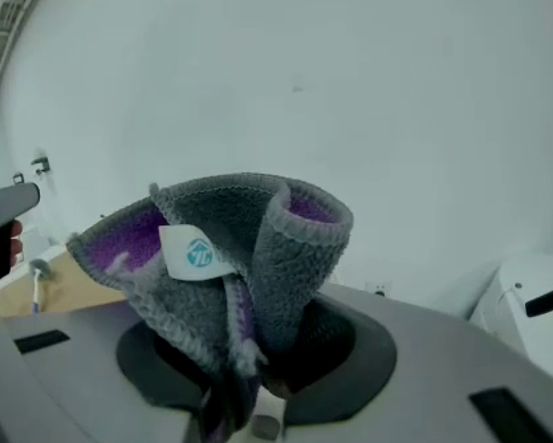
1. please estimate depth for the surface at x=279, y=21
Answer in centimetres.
It's roughly 33.8 centimetres from the lens.
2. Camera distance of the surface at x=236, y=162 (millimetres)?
That's 521 millimetres.
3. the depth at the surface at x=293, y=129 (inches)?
Somewhere near 17.8 inches.
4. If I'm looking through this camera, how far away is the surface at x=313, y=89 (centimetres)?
Close to 40.1 centimetres.
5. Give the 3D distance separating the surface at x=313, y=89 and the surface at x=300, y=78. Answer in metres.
It's about 0.042 metres.
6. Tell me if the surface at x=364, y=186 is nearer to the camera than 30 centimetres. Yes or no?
no
